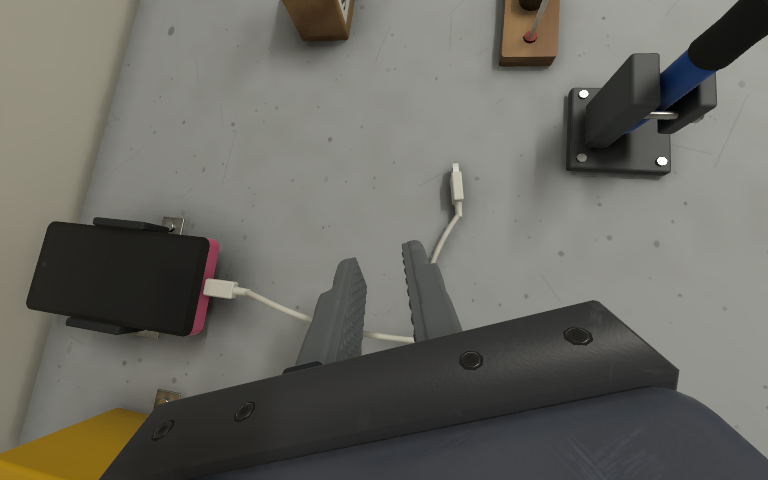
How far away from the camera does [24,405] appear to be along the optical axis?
0.911 feet

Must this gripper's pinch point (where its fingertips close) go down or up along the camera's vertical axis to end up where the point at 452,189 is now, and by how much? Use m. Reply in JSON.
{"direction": "up", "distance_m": 0.054}

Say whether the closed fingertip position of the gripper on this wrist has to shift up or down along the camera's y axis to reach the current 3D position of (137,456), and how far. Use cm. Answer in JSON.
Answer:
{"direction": "down", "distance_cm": 3.2}

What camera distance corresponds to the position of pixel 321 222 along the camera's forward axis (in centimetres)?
25.5

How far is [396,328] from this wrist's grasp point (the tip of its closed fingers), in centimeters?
9.6

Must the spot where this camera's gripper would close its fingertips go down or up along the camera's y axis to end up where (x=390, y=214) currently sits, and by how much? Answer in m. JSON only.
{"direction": "up", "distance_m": 0.036}

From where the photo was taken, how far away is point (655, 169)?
21.2 cm

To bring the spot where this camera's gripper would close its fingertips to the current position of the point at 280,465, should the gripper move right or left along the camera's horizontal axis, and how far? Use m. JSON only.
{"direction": "left", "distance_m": 0.018}

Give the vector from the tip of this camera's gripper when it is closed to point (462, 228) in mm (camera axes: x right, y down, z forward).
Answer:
(65, -23, 80)

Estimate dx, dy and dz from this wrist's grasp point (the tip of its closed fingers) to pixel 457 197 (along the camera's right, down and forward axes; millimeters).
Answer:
(58, -47, 68)

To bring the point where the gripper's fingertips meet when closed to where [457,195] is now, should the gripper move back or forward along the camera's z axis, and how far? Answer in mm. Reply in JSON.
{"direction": "forward", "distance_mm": 69}

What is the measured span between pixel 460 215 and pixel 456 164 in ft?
0.137

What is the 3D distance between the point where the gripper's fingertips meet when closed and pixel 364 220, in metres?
0.100

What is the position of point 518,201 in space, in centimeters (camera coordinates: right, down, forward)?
(11.0, -3.1, 23.2)

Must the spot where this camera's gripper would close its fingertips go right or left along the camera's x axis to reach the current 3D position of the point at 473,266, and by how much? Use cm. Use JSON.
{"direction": "right", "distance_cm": 7.2}

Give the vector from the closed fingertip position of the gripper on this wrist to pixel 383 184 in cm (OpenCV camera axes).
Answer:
(0.0, -6.3, 9.6)

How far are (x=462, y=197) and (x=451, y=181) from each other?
0.057 ft

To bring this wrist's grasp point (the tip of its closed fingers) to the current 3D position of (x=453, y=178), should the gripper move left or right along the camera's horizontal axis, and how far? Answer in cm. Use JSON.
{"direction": "right", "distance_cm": 5.6}

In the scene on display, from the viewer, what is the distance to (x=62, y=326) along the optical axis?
28.0 cm
